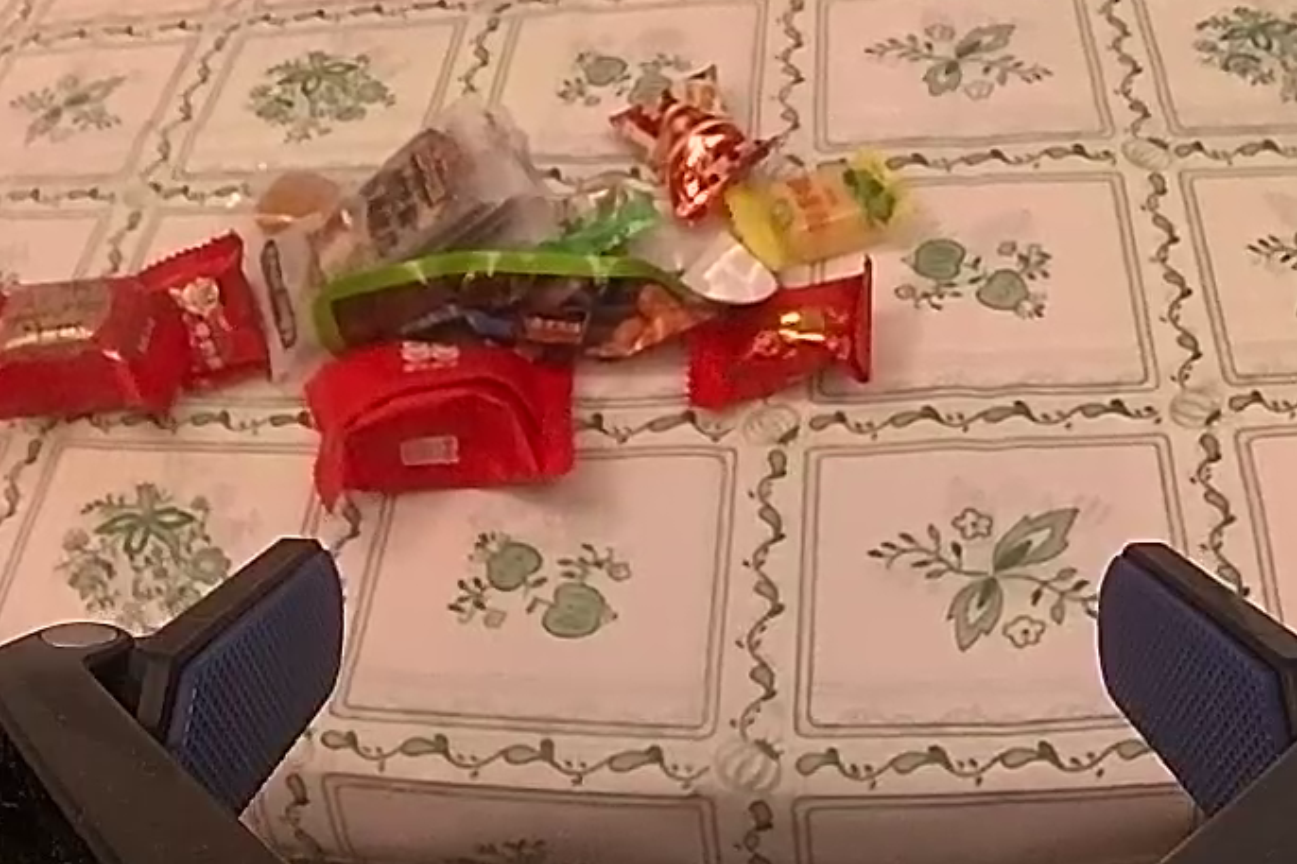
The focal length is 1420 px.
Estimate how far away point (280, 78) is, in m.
0.458
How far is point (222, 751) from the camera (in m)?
0.098
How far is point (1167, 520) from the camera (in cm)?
30.2
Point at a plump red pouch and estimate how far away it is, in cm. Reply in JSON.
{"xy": [413, 414], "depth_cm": 31.9}
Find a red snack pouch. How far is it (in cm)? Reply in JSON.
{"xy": [812, 329], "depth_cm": 33.2}
